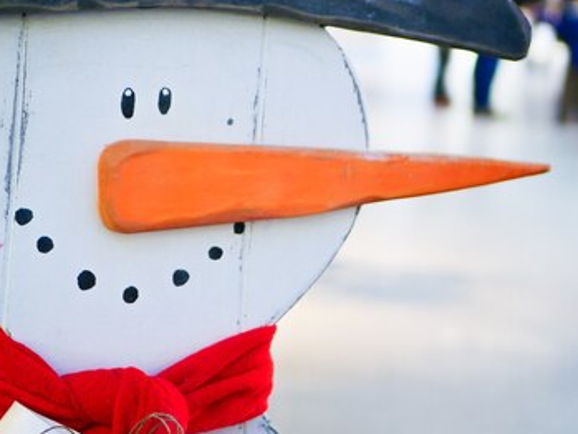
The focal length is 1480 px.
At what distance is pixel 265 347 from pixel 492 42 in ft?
1.20

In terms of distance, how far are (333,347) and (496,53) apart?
9.20 feet

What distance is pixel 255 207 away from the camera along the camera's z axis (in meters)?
1.39

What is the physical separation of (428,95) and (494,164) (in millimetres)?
7893

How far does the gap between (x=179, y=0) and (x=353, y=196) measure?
10.0 inches

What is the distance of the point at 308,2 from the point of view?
53.7 inches

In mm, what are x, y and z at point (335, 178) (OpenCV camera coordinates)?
(44, -37, 1410)

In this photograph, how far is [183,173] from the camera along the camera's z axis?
1357 millimetres

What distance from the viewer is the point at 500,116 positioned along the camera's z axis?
331 inches

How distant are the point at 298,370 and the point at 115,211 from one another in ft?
8.73

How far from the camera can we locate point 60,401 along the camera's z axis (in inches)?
53.4

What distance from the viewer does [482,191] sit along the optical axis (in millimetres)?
6575

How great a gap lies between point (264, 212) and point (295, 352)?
275cm

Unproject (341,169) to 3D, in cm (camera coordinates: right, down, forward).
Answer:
(5, -5, 141)

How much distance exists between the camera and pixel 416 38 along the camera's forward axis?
1378 mm

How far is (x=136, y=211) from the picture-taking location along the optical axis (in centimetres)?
135

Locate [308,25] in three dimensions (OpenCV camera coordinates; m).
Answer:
(0.02, -0.18, 1.41)

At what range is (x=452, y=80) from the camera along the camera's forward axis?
10.2 metres
